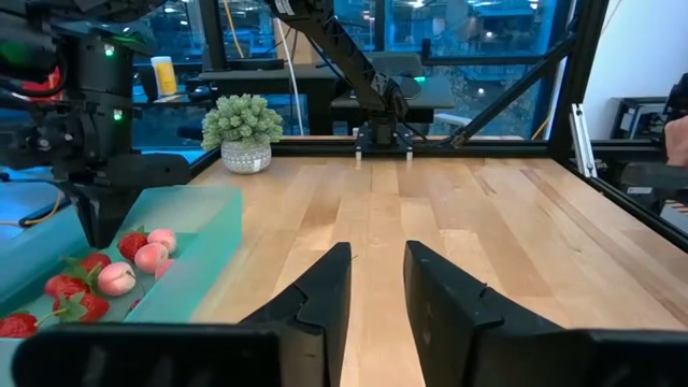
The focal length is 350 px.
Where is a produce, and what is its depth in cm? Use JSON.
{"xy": [108, 273], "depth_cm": 34.8}
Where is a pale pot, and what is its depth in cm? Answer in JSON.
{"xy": [246, 159], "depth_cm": 65.2}
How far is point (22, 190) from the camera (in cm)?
285.1
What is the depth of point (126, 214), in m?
0.365
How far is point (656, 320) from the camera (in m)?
0.308
